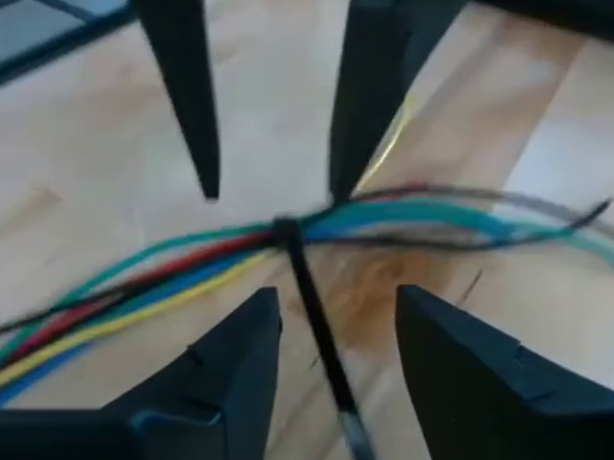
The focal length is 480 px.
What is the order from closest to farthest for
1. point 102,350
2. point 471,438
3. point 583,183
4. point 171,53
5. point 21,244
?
1. point 471,438
2. point 171,53
3. point 102,350
4. point 21,244
5. point 583,183

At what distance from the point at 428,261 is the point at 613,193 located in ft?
0.264

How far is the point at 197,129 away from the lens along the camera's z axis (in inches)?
4.15

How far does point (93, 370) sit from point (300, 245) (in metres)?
0.067

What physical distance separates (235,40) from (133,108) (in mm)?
69

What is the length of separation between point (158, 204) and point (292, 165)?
49 millimetres

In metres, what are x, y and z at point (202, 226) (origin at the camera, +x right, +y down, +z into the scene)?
(-0.033, -0.001, 0.153)

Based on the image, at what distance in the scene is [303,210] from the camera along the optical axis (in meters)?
0.160

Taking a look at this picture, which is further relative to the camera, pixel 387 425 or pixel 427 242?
pixel 427 242

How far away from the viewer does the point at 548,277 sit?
144 mm

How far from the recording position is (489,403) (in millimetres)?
67

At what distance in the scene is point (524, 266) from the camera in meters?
0.147

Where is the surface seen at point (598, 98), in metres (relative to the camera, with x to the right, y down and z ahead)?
(0.131, -0.059, 0.213)

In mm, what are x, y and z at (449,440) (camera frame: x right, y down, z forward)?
(24, 35, 80)

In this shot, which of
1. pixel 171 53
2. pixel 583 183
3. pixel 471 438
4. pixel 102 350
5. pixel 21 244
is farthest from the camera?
pixel 583 183

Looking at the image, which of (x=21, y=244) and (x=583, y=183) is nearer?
(x=21, y=244)

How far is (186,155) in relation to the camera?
177 mm

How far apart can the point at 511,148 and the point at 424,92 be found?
4.7cm

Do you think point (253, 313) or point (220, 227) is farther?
point (220, 227)

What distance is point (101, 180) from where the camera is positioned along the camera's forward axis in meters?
0.165

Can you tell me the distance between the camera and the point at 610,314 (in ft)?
0.447

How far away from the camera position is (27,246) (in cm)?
14.5

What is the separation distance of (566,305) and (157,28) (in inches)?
5.10
